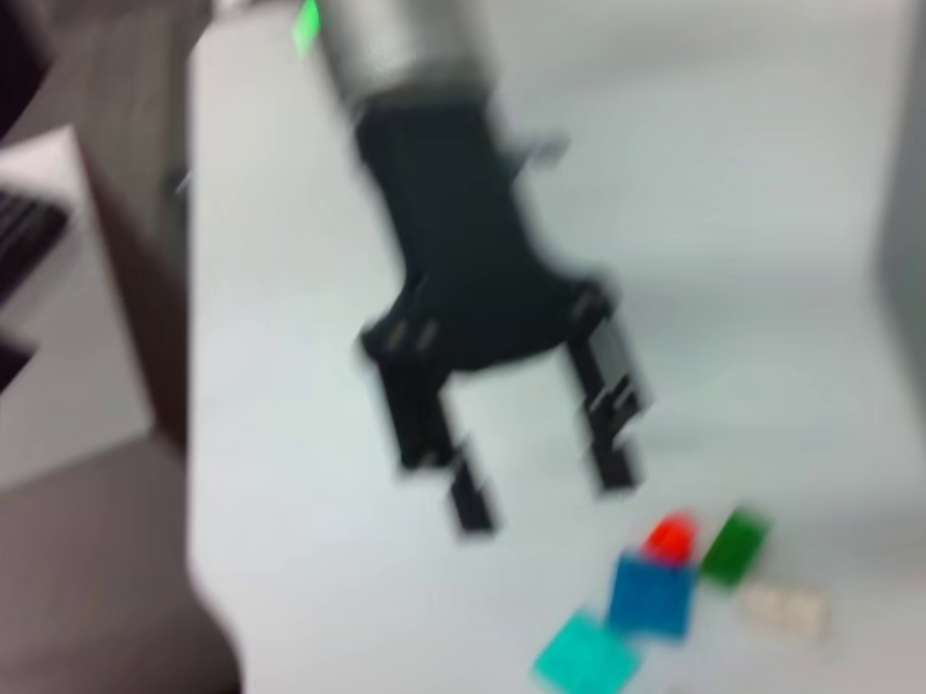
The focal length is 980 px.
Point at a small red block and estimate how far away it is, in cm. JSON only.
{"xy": [670, 538], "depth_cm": 39.5}
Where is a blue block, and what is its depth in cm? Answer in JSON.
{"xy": [652, 594], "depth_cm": 38.4}
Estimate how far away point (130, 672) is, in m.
0.99
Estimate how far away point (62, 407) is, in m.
0.74
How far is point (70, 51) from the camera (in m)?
1.82
